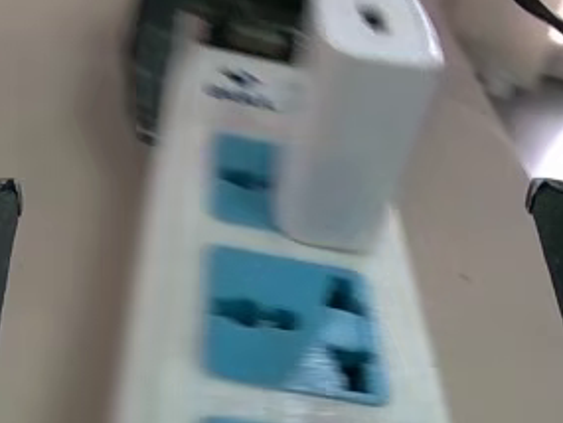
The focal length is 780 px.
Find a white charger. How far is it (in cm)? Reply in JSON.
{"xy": [358, 113], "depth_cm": 14.0}
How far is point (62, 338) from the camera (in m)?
0.178
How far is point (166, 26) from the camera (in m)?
0.222
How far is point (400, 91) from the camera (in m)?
0.138
